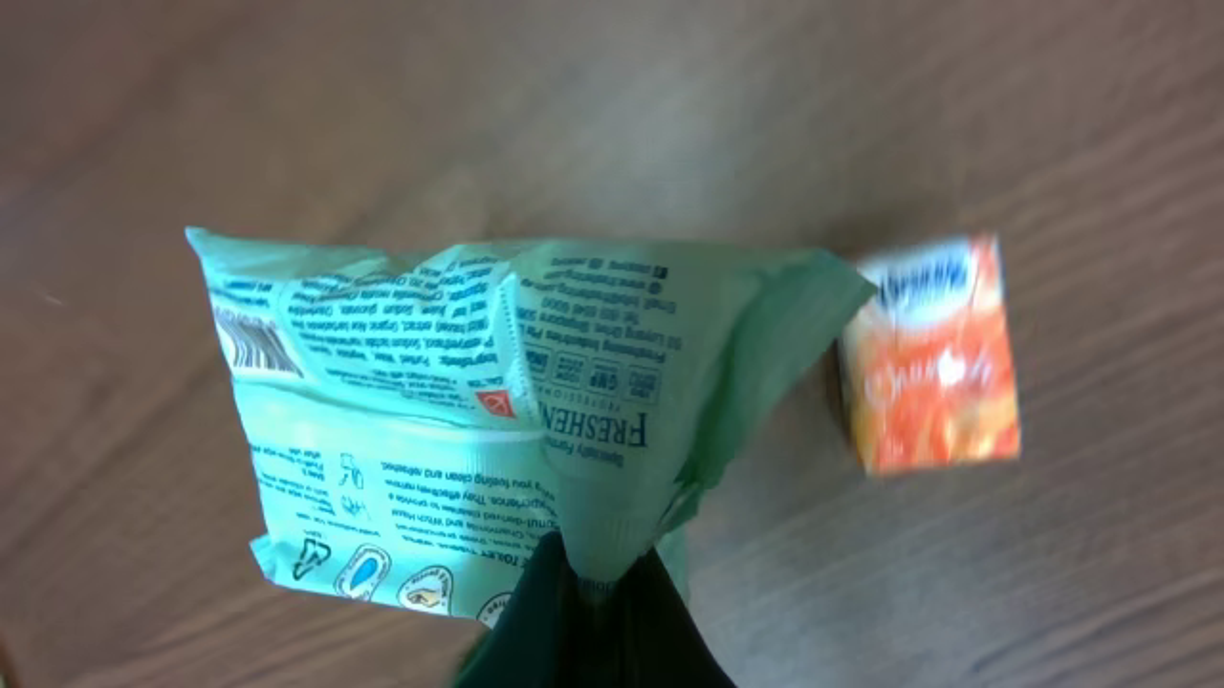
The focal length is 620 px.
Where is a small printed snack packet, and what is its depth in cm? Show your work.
Pixel: (928, 375)
Edge pixels: (913, 249), (939, 465)
Span in the image = sqrt((939 - 913)^2 + (465 - 249)^2) = 218 px
True span ≈ 7.4 cm
Depth = focal length * true span / span in the image = 620 * 7.4 / 218 = 21.0 cm
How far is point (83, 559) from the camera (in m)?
0.306
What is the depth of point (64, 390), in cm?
29.1
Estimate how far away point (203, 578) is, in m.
0.297
